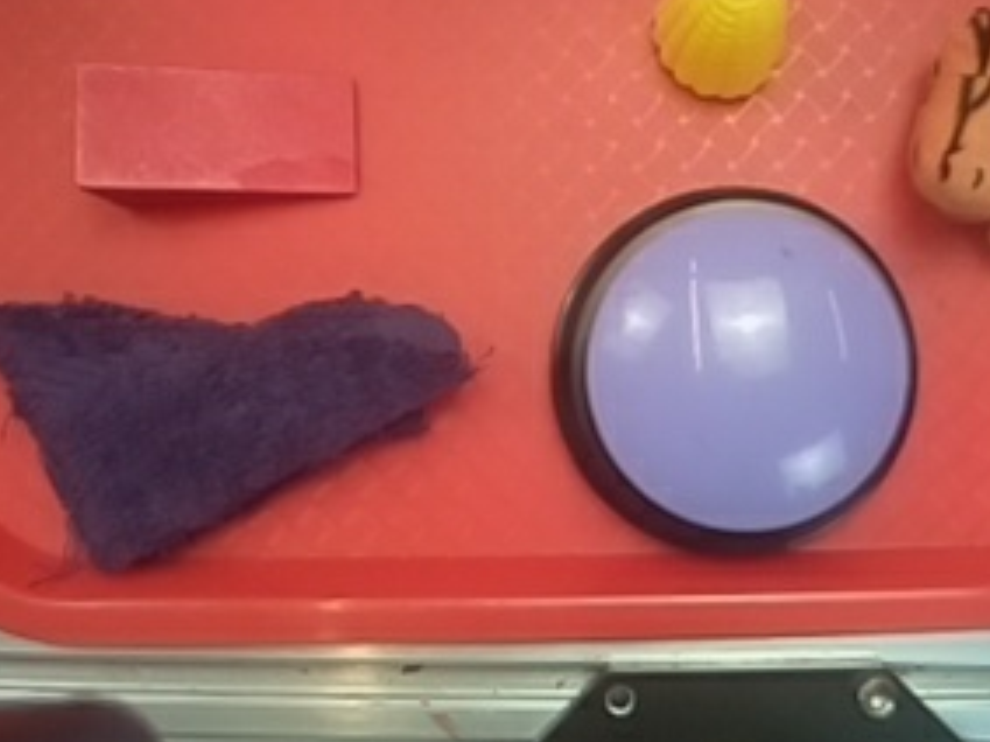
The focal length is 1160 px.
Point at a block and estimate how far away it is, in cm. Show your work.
Position in the image: (215, 134)
Edge pixels: (74, 127), (354, 138)
Span in pixels = sqrt((354 - 74)^2 + (138 - 127)^2) = 280 px
Real span ≈ 6.4 cm
Depth = focal length * real span / span in pixels = 1160 * 6.4 / 280 = 26.5 cm
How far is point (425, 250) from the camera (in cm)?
28.4
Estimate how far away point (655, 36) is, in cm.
28.4
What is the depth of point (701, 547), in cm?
27.4
